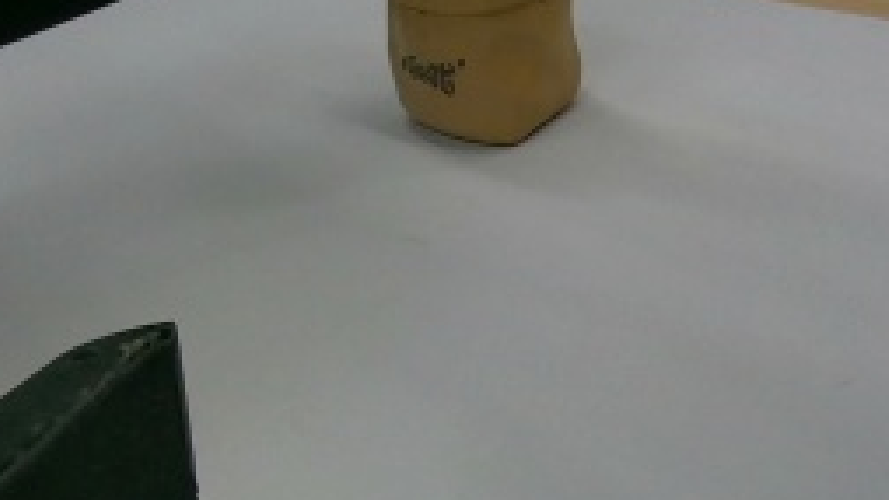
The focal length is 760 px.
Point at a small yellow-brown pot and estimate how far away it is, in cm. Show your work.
Position in the image: (484, 57)
Endpoints: (391, 39), (572, 20)
Size in pixels = √((572 − 391)² + (39 − 20)²) = 182 px
Physical size ≈ 7.5 cm
Depth = focal length × physical size ÷ size in pixels = 760 × 7.5 ÷ 182 = 31.3 cm
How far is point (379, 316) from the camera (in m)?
0.252
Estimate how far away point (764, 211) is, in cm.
26.3
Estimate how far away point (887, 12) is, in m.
0.402
